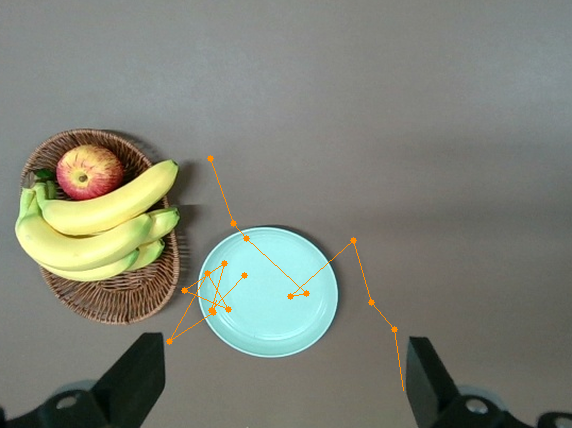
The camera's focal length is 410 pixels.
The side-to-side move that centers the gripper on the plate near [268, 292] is 0.055 m left.
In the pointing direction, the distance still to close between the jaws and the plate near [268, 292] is 0.430 m.
